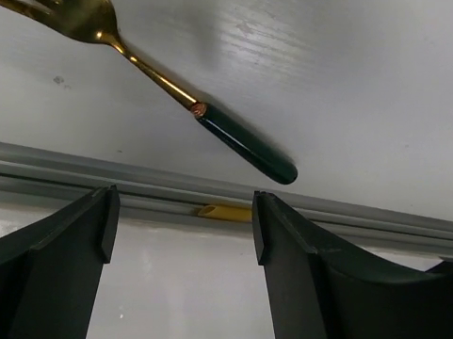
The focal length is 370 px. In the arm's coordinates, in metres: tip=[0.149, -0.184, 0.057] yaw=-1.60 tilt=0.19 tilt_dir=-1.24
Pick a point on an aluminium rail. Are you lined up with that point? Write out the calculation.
Aluminium rail: at (179, 185)
Spot straight below the gripper: (167, 116)
Gap right in the picture ≈ 0.004 m
Gap up in the picture ≈ -0.057 m
Picture right, in the arm's axes = (cos(yaw), sin(yaw)) = (cos(-1.60), sin(-1.60)) = (-0.029, -1.000)
Picture up, in the arm's axes = (-sin(yaw), cos(yaw)) = (1.000, -0.029)
Move = gap right · picture right + gap up · picture up = 0.004 · (-0.029, -1.000) + (-0.057) · (1.000, -0.029) = (-0.057, -0.002) m
Goal = tip + move = (0.149, -0.184) + (-0.057, -0.002) = (0.092, -0.186) m
Distance to move = √((-0.057)² + (-0.002)²) = 0.057 m
Lined up (within 0.02 m)? 0.057 ≥ 0.02, so no
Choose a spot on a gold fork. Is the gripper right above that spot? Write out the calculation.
Gold fork: at (122, 49)
Spot straight below the gripper: (167, 116)
Gap right in the picture ≈ -0.016 m
Gap up in the picture ≈ 0.041 m
Picture right, in the arm's axes = (cos(yaw), sin(yaw)) = (cos(-1.60), sin(-1.60)) = (-0.029, -1.000)
Picture up, in the arm's axes = (-sin(yaw), cos(yaw)) = (1.000, -0.029)
Move = gap right · picture right + gap up · picture up = -0.016 · (-0.029, -1.000) + 0.041 · (1.000, -0.029) = (0.041, 0.015) m
Goal = tip + move = (0.149, -0.184) + (0.041, 0.015) = (0.190, -0.169) m
Distance to move = √(0.041² + 0.015²) = 0.044 m
Lined up (within 0.02 m)? 0.044 ≥ 0.02, so no
